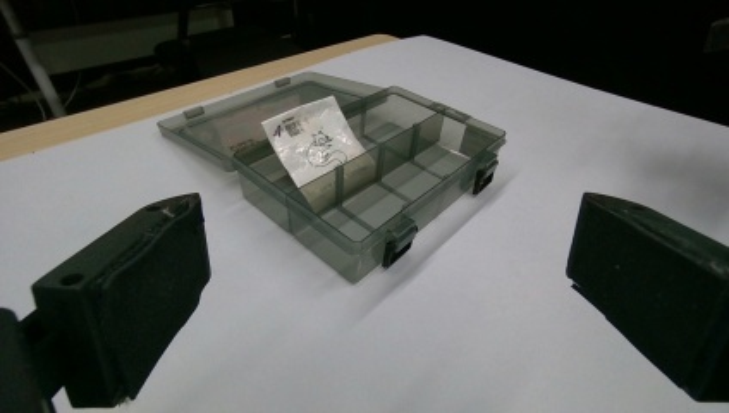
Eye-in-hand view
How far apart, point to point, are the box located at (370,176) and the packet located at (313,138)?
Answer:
Approximately 5.7 cm.
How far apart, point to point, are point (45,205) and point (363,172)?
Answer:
Approximately 23.9 cm.
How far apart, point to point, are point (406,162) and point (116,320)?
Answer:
Approximately 30.6 cm.
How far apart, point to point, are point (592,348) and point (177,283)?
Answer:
Approximately 23.3 cm.
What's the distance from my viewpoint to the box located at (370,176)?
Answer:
Approximately 31.4 cm.
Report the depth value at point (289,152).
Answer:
Approximately 29.7 cm.
